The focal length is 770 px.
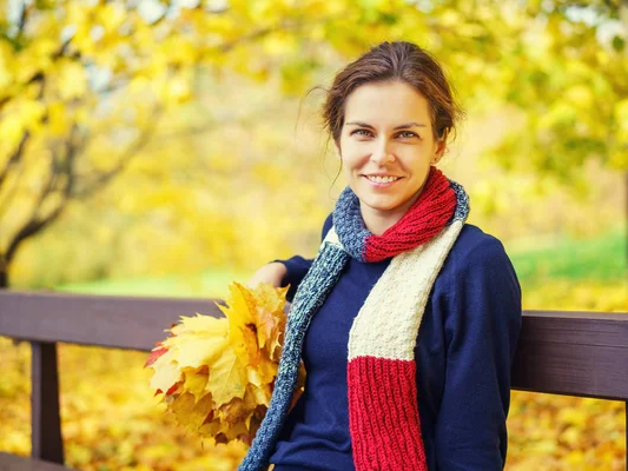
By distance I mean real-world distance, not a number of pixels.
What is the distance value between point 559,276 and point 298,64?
594cm

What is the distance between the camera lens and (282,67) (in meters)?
6.01

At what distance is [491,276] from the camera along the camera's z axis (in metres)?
1.61

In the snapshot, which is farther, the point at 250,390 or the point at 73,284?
the point at 73,284

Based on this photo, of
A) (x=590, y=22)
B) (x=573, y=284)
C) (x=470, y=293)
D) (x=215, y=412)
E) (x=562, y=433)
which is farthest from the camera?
(x=573, y=284)

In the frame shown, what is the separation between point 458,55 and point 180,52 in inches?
72.3

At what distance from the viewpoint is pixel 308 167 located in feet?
39.4

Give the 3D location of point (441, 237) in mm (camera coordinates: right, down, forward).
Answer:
(284, 4, 1718)

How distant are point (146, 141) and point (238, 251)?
322 centimetres

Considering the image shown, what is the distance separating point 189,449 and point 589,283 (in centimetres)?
628

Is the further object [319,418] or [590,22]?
[590,22]

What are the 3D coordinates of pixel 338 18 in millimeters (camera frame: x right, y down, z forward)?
(157, -1375, 4873)

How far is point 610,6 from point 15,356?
19.9 ft

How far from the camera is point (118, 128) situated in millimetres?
8426

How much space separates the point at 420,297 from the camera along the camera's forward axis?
1.65 meters

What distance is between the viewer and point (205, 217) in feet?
30.6

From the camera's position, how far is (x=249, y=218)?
1189 cm

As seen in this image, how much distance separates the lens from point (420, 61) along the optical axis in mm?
1772

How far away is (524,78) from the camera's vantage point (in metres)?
4.40

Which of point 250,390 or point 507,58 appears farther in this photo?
point 507,58

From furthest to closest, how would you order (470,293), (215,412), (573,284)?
1. (573,284)
2. (215,412)
3. (470,293)

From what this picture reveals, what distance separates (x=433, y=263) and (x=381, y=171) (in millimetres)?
249

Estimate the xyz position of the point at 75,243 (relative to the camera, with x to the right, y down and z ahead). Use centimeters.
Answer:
(-406, 13, 1323)
